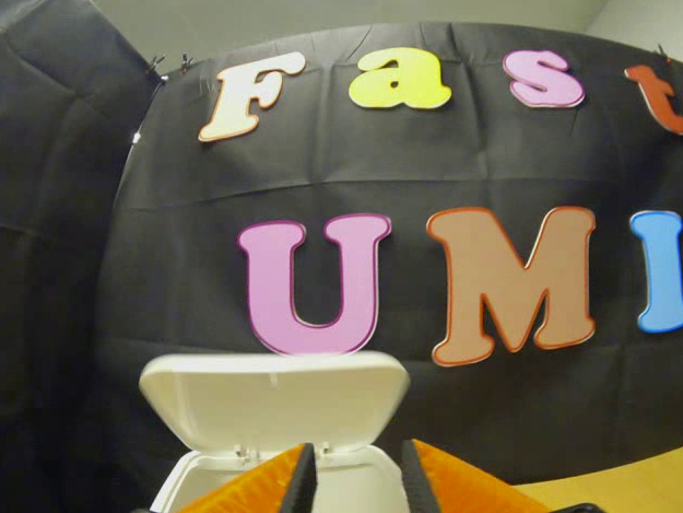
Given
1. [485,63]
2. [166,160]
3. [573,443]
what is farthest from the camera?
[166,160]

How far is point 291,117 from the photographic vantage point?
0.72 metres

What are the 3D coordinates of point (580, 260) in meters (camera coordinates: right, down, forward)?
(0.427, 0.001, 0.513)

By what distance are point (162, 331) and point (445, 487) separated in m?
0.73

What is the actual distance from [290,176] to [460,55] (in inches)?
21.13

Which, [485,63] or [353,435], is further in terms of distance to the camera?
[485,63]

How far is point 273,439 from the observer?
0.27m

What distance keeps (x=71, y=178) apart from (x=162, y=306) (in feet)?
1.36

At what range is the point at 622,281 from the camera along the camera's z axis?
0.49 meters

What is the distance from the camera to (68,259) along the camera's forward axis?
60.1 centimetres

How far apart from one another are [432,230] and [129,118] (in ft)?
2.94

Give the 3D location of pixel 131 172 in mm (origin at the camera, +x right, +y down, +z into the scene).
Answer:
(-578, -273, 803)

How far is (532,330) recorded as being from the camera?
522mm

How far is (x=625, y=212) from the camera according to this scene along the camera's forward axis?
49.9 centimetres

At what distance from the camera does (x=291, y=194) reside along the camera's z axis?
666 millimetres

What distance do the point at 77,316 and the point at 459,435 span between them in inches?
34.08

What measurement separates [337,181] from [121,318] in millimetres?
618

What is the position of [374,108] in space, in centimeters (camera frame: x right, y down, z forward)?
(6.7, -36.4, 68.4)

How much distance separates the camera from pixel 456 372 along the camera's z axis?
541 mm

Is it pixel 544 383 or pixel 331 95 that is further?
pixel 331 95

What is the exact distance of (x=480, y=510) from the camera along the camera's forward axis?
7.0 centimetres

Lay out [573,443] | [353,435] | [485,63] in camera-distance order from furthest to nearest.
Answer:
[485,63], [573,443], [353,435]
